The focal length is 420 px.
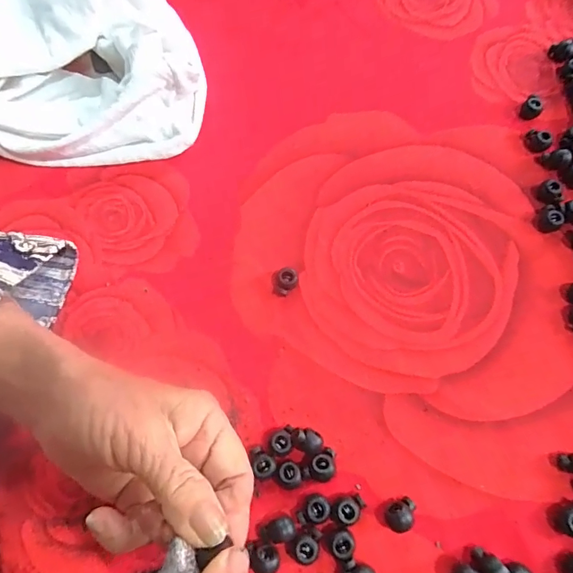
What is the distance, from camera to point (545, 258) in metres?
0.306

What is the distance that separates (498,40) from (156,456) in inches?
16.34

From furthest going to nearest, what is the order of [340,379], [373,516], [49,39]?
[49,39]
[340,379]
[373,516]

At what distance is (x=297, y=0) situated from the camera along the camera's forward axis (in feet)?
1.252

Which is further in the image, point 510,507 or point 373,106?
point 373,106

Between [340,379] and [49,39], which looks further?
[49,39]

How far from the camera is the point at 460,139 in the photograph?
1.099 ft

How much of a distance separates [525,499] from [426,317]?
12.1cm

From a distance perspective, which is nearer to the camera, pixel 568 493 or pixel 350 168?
pixel 568 493

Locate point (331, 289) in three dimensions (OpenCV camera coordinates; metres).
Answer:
(0.032, 0.002, 0.295)

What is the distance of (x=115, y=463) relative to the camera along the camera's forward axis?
0.618 feet

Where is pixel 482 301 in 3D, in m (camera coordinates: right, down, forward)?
(0.136, 0.010, 0.294)

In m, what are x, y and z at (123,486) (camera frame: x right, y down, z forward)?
(-0.084, 0.103, 0.219)

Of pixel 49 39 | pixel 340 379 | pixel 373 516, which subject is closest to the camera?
pixel 373 516

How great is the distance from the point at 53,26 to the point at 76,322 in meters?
0.219

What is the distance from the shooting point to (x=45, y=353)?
21.8 cm

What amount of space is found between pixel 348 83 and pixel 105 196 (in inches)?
8.40

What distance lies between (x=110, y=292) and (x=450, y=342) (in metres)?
0.233

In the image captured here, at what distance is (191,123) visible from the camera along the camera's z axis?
0.327 m

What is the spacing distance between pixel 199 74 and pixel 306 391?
0.239 metres

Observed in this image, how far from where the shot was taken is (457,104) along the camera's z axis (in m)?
0.343

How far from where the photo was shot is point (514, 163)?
13.00 inches

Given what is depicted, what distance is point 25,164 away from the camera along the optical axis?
12.50 inches
